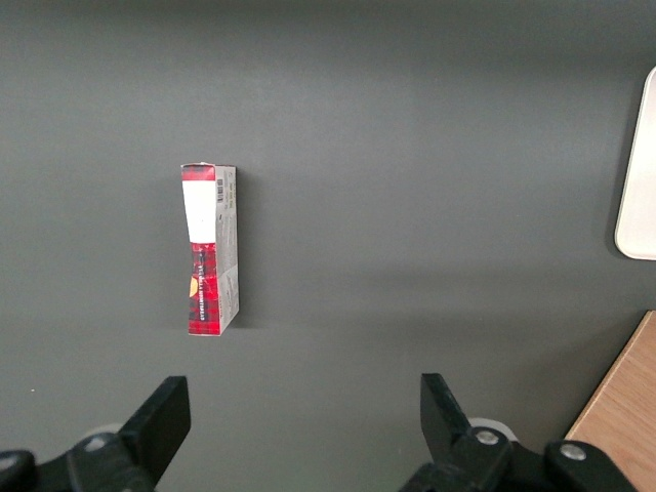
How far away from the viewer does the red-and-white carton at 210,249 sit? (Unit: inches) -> 17.9 in.
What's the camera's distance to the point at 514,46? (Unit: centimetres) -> 49.8 cm.
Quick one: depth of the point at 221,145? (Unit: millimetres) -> 524 mm.
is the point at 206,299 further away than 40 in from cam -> No.
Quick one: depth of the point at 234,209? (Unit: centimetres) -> 52.3 cm.
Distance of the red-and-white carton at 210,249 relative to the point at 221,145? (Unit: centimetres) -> 15.4 cm.
